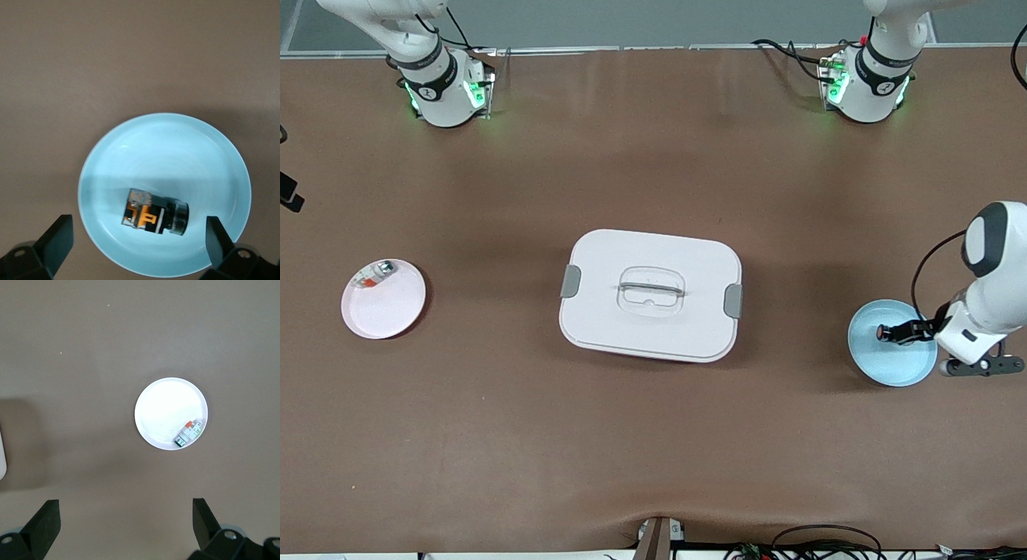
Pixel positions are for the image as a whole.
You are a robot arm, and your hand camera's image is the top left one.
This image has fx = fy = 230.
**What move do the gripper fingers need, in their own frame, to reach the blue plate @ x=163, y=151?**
Looks like 0.8 inches to the right, 1.7 inches up and 3.6 inches forward.

